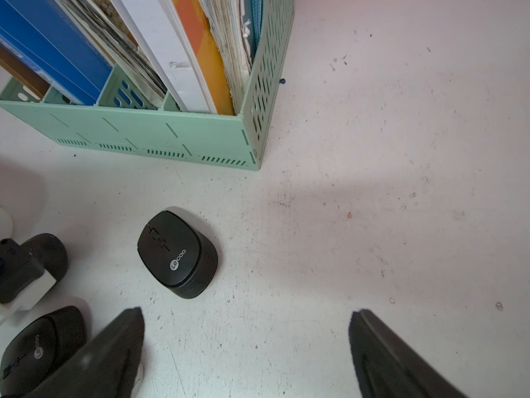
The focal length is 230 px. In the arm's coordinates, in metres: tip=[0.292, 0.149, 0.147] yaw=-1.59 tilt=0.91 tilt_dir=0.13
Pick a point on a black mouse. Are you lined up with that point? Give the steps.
Black mouse: pixel (177, 253)
Spot straight below the gripper: (280, 314)
Offset right in the image ~ -0.096 m
Offset up in the image ~ 0.049 m
Image right, in the arm's axes = (cos(yaw), sin(yaw)) = (cos(-1.59), sin(-1.59)) = (-0.019, -1.000)
Image up, in the arm's axes = (-sin(yaw), cos(yaw)) = (1.000, -0.019)
Move = offset right * image right + offset up * image up = -0.096 * (-0.019, -1.000) + 0.049 * (1.000, -0.019) = (0.051, 0.095) m
Target = tip + move = (0.292, 0.149) + (0.051, 0.095) = (0.343, 0.244) m
Length of the move = sqrt(0.051**2 + 0.095**2) = 0.108 m
Lined up (within 0.02 m)? 0.108 >= 0.02, so no
